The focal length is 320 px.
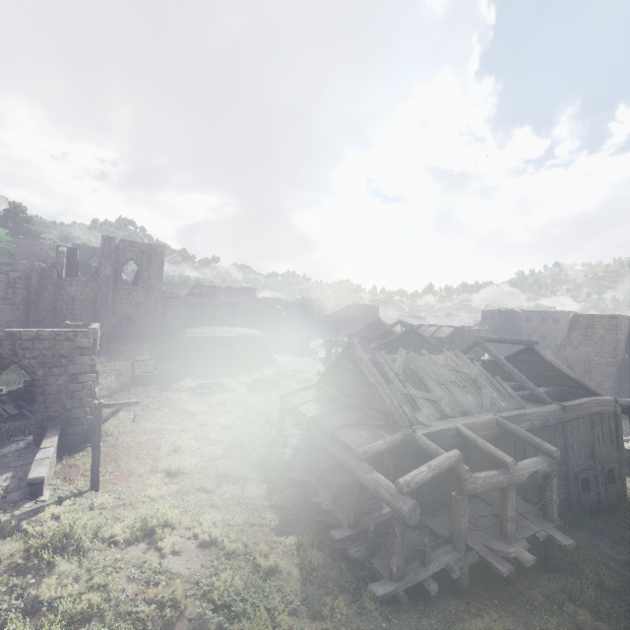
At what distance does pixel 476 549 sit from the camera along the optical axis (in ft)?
33.5

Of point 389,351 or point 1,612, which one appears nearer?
point 1,612

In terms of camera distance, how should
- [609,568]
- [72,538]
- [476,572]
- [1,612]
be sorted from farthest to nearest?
[609,568] → [476,572] → [72,538] → [1,612]

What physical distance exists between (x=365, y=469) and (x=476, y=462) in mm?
5529

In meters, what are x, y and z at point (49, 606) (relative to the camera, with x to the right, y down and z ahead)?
(-6.03, 6.63, 7.16)

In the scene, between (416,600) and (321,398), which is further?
(321,398)

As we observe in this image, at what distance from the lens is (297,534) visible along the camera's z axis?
11164 mm

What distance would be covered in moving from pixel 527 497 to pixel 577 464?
13.2 ft

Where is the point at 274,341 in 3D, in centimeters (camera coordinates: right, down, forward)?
(-560, 357, 4316)

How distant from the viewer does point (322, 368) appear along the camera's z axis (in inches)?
1455

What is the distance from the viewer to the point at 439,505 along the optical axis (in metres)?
12.4

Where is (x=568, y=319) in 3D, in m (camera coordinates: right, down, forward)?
(39.73, 0.69, 49.38)

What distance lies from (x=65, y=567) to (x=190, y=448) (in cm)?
850

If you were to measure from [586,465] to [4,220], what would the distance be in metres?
95.6

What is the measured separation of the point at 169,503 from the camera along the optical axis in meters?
12.1

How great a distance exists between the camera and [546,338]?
49.2 meters

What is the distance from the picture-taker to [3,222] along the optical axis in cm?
6450

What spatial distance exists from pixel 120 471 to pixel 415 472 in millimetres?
12353

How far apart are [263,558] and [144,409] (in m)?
15.1

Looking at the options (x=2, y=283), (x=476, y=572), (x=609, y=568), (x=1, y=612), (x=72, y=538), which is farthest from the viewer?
(x=2, y=283)

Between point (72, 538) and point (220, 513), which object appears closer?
point (72, 538)

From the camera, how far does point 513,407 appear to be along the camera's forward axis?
15.5 meters

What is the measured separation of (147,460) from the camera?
49.1 feet
